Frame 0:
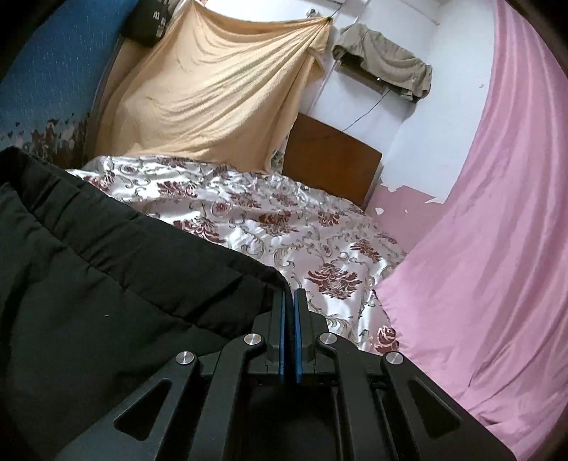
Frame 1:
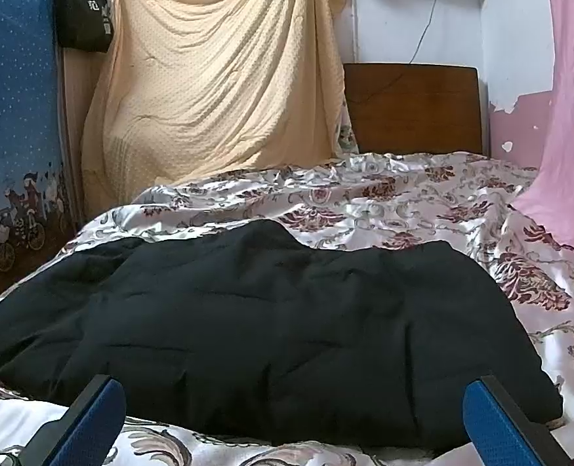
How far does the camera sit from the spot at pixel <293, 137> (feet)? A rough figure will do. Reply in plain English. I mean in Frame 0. 5 ft from the camera.
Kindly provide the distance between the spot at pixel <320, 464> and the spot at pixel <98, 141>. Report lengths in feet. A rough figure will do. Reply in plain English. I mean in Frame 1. approx 6 ft
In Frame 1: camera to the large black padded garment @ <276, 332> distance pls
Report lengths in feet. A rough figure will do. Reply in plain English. Depth: 1 ft.
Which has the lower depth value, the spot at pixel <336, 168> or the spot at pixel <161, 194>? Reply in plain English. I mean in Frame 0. I'd say the spot at pixel <161, 194>.
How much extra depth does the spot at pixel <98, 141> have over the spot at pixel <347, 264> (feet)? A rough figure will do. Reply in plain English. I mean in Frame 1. That's about 4 ft.
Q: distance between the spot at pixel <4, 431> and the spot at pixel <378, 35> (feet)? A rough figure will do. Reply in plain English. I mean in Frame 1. That's roughly 7 ft.
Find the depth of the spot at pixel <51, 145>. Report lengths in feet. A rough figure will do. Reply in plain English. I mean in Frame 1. Somewhere near 5 ft.
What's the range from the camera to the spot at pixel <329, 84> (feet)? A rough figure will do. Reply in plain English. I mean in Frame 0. It's roughly 4 ft from the lens.
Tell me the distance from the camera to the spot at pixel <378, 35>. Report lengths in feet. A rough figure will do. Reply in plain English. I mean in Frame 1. I'd say 6 ft.
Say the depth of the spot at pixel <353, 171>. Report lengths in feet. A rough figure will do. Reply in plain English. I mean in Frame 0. It's 5 ft away.
